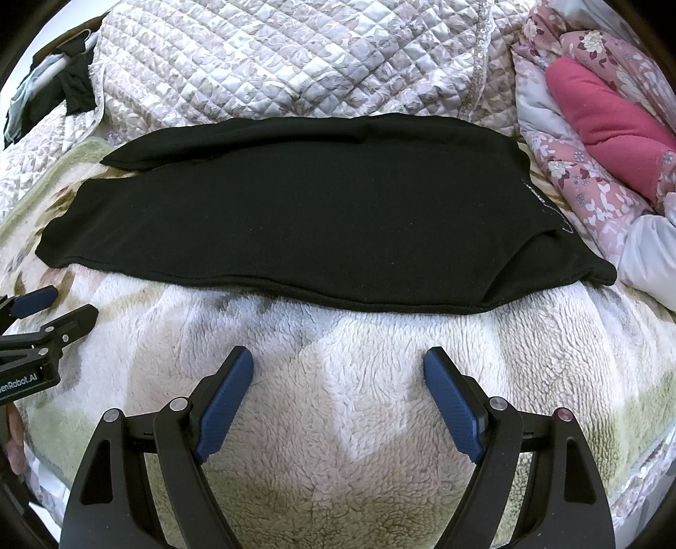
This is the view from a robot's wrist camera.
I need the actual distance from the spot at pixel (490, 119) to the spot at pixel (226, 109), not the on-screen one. About 0.471 metres.
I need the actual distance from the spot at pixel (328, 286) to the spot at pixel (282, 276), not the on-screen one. About 0.025 metres.
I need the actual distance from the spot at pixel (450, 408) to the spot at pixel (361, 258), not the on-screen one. About 0.090 metres.
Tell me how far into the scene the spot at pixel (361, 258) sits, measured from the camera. About 0.142 metres.
